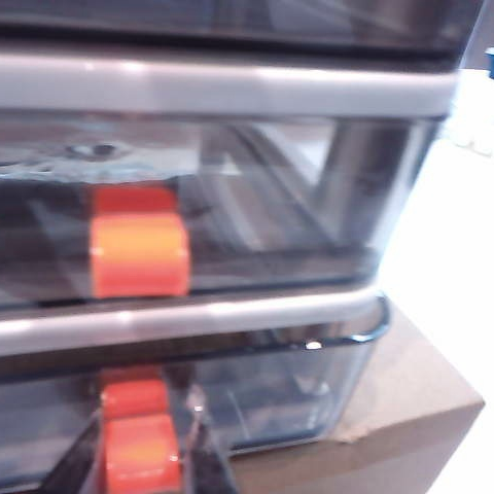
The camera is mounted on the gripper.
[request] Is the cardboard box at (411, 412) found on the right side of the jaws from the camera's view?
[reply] yes
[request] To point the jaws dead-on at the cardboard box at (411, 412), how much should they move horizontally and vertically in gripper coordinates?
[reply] The gripper should go 0.082 metres right and 0.047 metres down.
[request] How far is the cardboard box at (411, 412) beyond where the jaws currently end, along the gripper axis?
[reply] Still 0.049 metres.
